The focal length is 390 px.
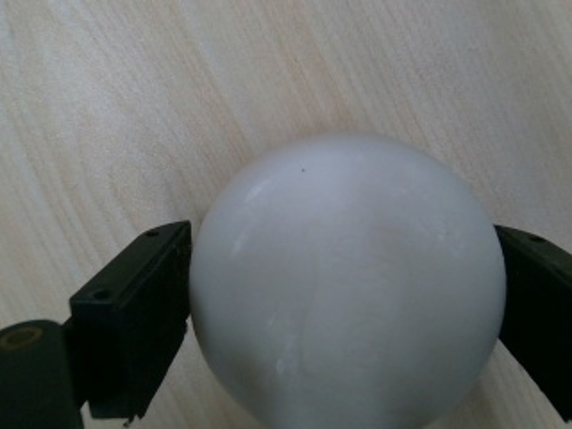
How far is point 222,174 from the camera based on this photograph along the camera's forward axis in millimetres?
107

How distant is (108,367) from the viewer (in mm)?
65

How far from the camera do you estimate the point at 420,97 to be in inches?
4.06

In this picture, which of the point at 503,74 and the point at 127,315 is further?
the point at 503,74

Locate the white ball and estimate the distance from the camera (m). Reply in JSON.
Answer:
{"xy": [347, 285], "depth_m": 0.073}

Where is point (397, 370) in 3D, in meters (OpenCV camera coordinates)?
(0.022, 0.030, 0.074)

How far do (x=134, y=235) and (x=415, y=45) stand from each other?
9.2 cm

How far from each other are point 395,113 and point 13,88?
103 millimetres

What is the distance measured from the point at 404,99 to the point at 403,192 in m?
0.043

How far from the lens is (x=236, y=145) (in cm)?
10.6

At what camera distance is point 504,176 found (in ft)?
0.345

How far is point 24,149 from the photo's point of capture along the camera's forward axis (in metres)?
0.107

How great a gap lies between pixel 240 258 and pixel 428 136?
0.208 feet

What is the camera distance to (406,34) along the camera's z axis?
10.1cm

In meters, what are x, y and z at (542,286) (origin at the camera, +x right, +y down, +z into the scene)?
(0.048, 0.014, 0.071)

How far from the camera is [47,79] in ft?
0.344

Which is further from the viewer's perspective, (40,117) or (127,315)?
(40,117)
